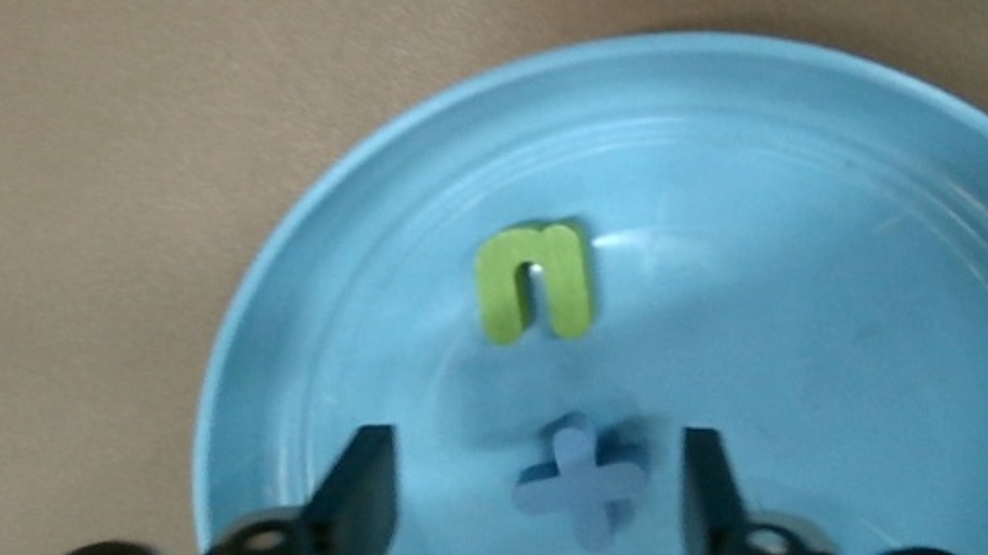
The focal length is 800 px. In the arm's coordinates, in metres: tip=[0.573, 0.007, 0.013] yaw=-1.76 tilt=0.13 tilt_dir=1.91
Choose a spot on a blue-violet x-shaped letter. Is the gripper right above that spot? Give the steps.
Blue-violet x-shaped letter: at (580, 479)
Going straight down, the gripper lands at: (543, 471)
Gap right in the image ≈ 0.008 m
Gap up in the image ≈ -0.001 m
Image right, in the arm's axes = (cos(yaw), sin(yaw)) = (cos(-1.76), sin(-1.76)) = (-0.188, -0.982)
Image up, in the arm's axes = (-sin(yaw), cos(yaw)) = (0.982, -0.188)
Move = gap right * image right + gap up * image up = 0.008 * (-0.188, -0.982) + (-0.001) * (0.982, -0.188) = (-0.002, -0.008) m
Goal = tip + move = (0.573, 0.007) + (-0.002, -0.008) = (0.571, -0.001) m
Distance to move = sqrt((-0.002)^2 + (-0.008)^2) = 0.008 m
Lined up (within 0.02 m)? 0.008 < 0.02, so yes
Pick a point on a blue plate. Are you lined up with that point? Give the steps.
Blue plate: at (910, 308)
Going straight down, the gripper lands at: (543, 471)
Gap right in the image ≈ 0.078 m
Gap up in the image ≈ 0.036 m
Image right, in the arm's axes = (cos(yaw), sin(yaw)) = (cos(-1.76), sin(-1.76)) = (-0.188, -0.982)
Image up, in the arm's axes = (-sin(yaw), cos(yaw)) = (0.982, -0.188)
Move = gap right * image right + gap up * image up = 0.078 * (-0.188, -0.982) + 0.036 * (0.982, -0.188) = (0.021, -0.083) m
Goal = tip + move = (0.573, 0.007) + (0.021, -0.083) = (0.594, -0.076) m
Distance to move = sqrt(0.021^2 + (-0.083)^2) = 0.086 m
Lined up (within 0.02 m)? 0.086 >= 0.02, so no
